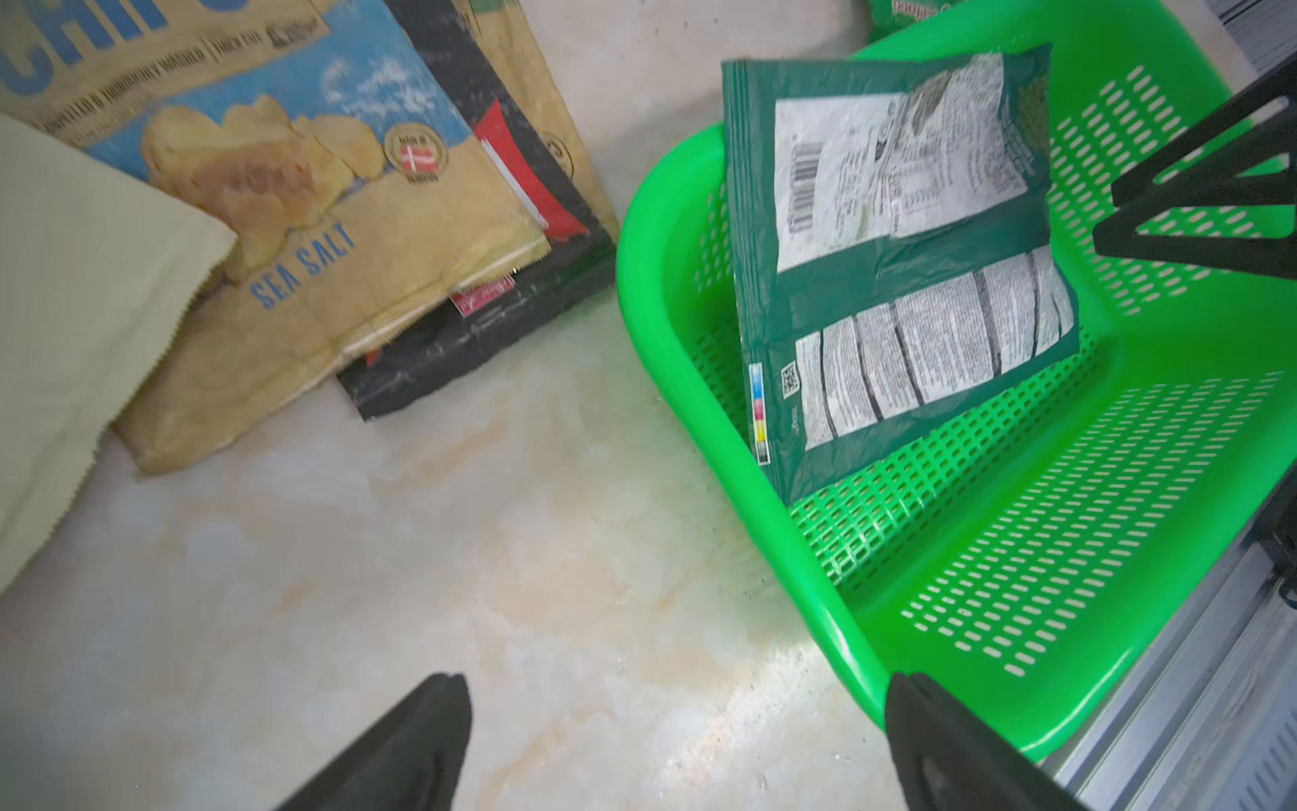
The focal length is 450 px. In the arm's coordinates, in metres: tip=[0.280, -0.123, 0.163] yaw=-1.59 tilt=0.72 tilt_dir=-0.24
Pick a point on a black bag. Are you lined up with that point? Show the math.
Black bag: pixel (436, 357)
Going straight down, the gripper lands at: (610, 599)
Error right in the image ≈ -0.092 m
Error up in the image ≈ 0.113 m
Image right, in the arm's axes = (cos(yaw), sin(yaw)) = (cos(-1.59), sin(-1.59)) = (-0.019, -1.000)
Image up, in the arm's axes = (-sin(yaw), cos(yaw)) = (1.000, -0.019)
Move = error right × image right + error up × image up = -0.092 × (-0.019, -1.000) + 0.113 × (1.000, -0.019) = (0.115, 0.090) m
Target = tip + move = (0.280, -0.123) + (0.115, 0.090) = (0.395, -0.033) m
Distance to move = √(0.115² + 0.090²) = 0.146 m
Lined up (within 0.02 m)? 0.146 ≥ 0.02, so no
